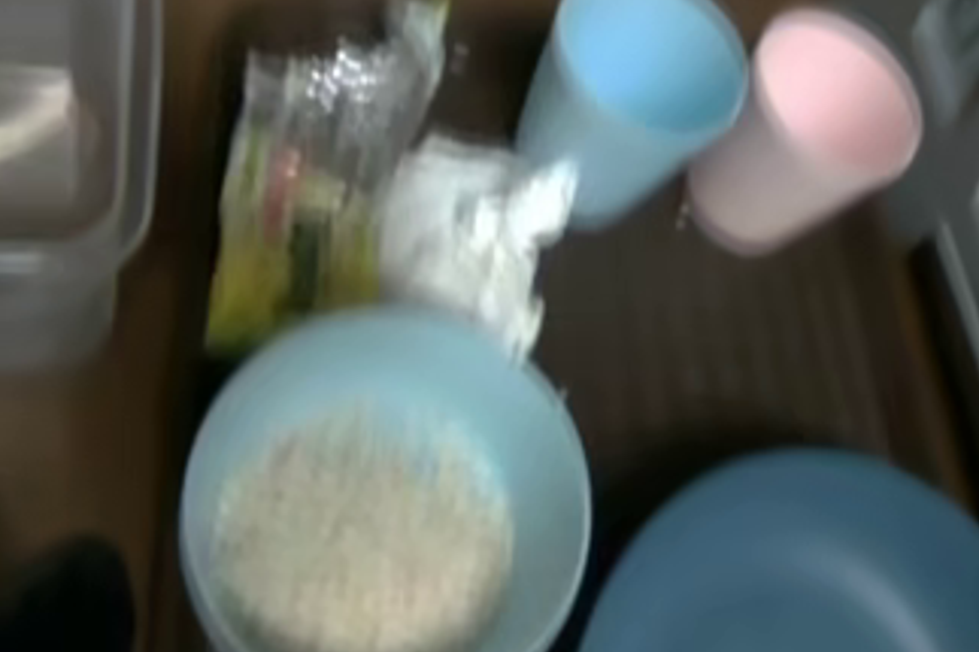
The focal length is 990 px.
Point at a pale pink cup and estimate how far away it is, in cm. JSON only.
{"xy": [768, 174], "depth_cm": 38.8}
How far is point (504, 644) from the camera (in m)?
0.296
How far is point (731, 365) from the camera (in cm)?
41.3
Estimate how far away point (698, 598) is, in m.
0.354
